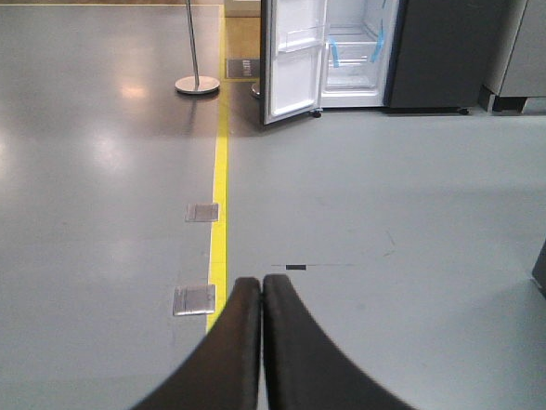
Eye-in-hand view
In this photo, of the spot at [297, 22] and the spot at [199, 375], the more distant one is the spot at [297, 22].
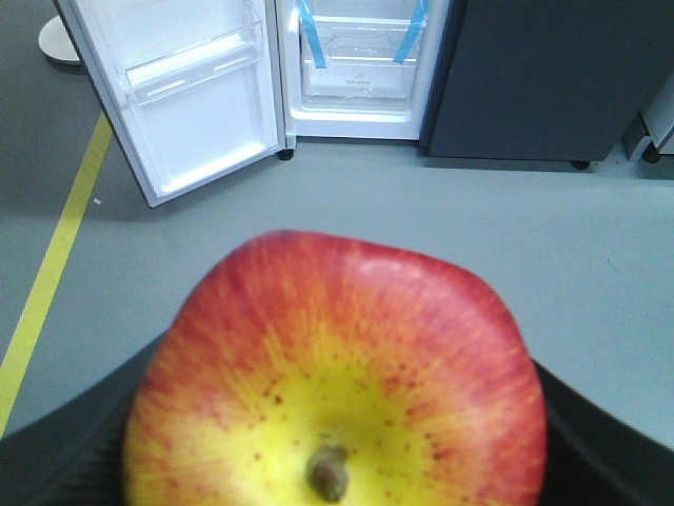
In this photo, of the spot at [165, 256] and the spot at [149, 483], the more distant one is the spot at [165, 256].
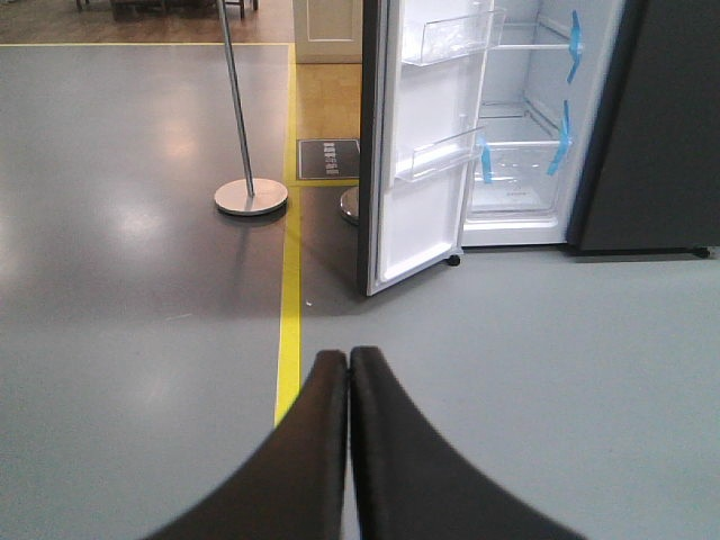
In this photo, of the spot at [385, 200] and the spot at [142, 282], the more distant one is the spot at [142, 282].
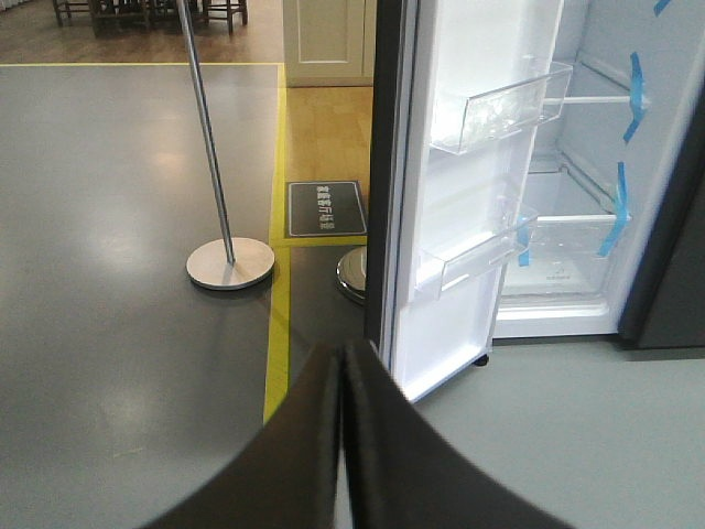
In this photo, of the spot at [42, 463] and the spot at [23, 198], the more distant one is the spot at [23, 198].
